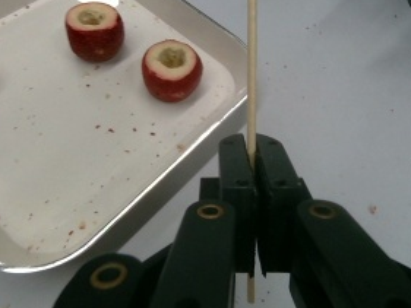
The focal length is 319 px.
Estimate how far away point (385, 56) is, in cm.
20.6
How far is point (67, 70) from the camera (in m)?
0.170
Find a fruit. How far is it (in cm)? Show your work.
Position in the image: (171, 70)
Edge pixels: (171, 40), (171, 101)
Apparent size = 101 − 40 = 61 px
True size ≈ 3.2 cm
Depth = focal length × true size ÷ apparent size = 319 × 3.2 ÷ 61 = 16.7 cm
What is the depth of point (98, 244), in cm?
13.4
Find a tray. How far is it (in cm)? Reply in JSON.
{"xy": [52, 165], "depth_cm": 14.5}
